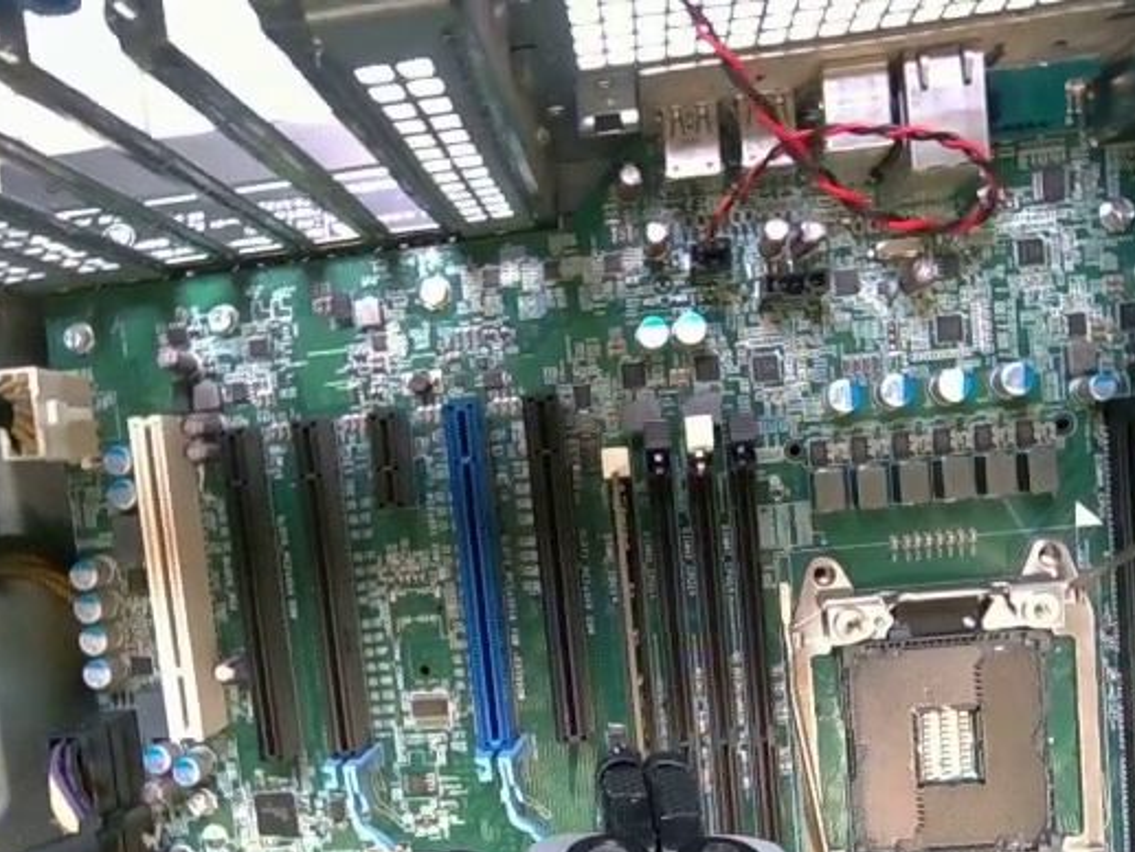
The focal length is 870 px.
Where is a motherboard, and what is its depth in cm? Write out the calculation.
Position in the image: (448, 525)
Endpoints: (72, 509), (1113, 501)
Size in the image = sqrt((1113 - 72)^2 + (509 - 501)^2) = 1041 px
Physical size ≈ 27.5 cm
Depth = focal length * physical size / size in the image = 870 * 27.5 / 1041 = 23.0 cm
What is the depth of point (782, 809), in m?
0.23
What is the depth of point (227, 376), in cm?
23.2
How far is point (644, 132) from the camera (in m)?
0.21
